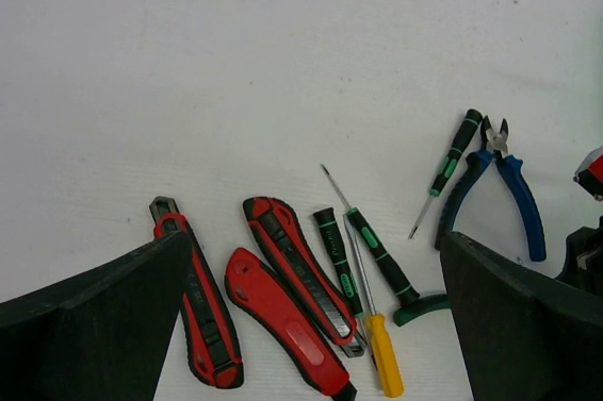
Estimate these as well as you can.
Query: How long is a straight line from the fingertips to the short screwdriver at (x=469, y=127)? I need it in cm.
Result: 30.5 cm
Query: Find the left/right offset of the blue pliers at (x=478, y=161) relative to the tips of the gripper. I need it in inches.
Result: 5.8 in right
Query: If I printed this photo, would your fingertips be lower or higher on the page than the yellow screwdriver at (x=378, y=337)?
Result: higher
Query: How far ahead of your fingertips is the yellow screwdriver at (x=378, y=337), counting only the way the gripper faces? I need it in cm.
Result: 4.5 cm
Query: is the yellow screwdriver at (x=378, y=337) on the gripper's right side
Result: yes
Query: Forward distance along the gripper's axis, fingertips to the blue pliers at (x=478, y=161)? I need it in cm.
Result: 19.3 cm
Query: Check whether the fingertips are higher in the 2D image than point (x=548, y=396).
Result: yes
